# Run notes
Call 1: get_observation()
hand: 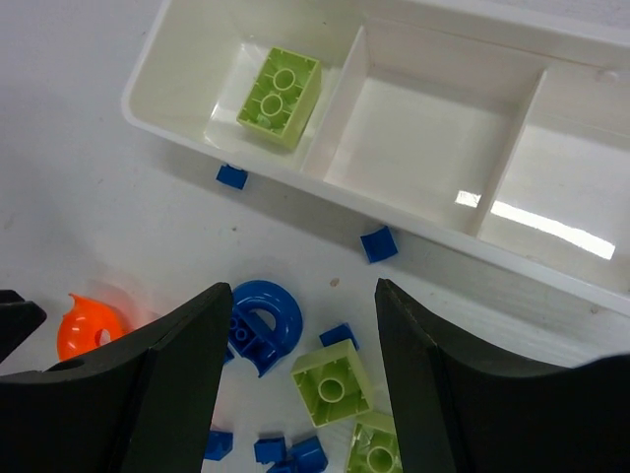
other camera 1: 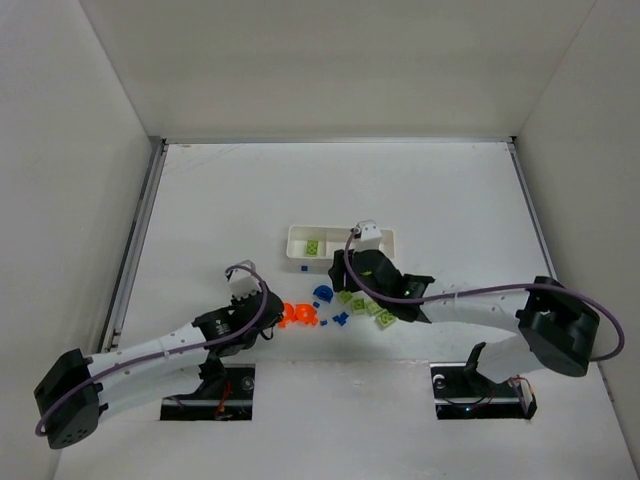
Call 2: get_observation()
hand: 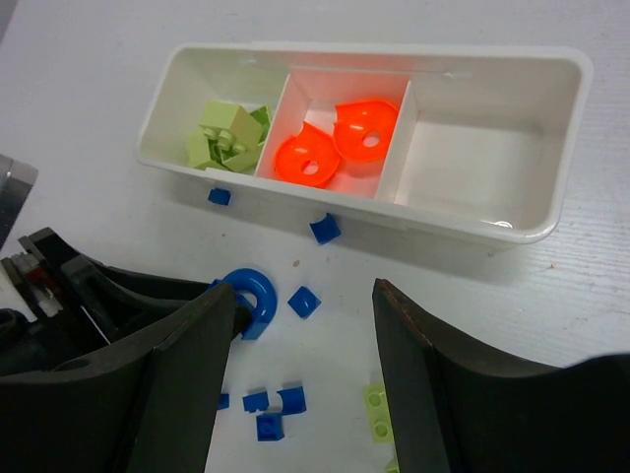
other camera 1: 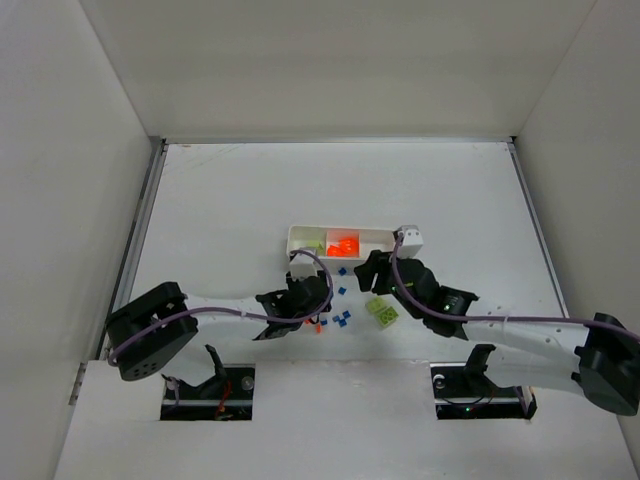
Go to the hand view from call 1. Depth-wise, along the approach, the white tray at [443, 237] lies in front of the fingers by 14 mm.
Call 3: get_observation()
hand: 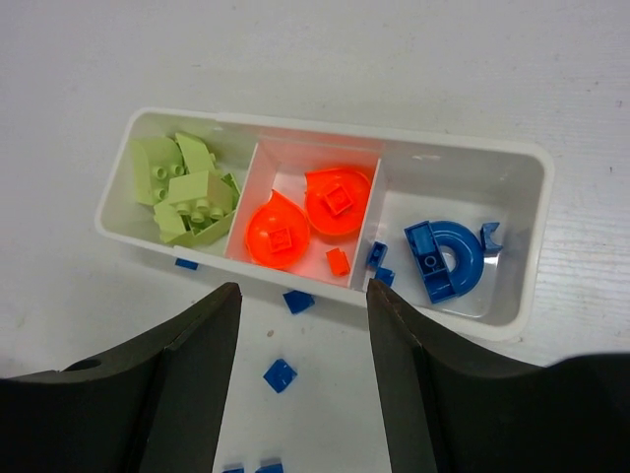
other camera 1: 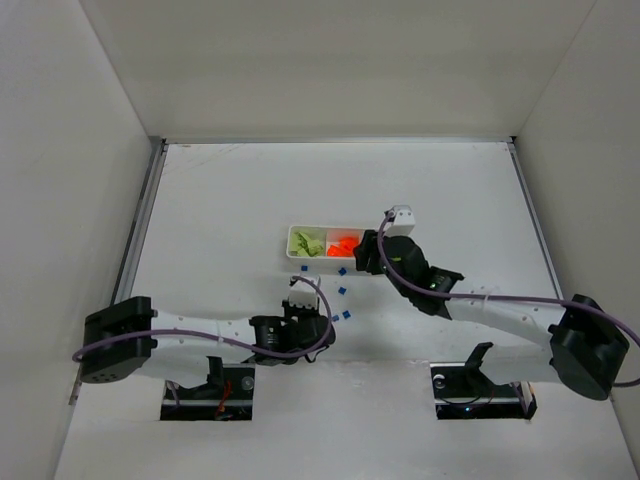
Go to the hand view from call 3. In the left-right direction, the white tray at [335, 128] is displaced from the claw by 16 mm to the right.
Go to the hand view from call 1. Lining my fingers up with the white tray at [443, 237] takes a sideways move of 53 mm to the right.
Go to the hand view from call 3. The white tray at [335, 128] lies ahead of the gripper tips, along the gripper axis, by 115 mm.
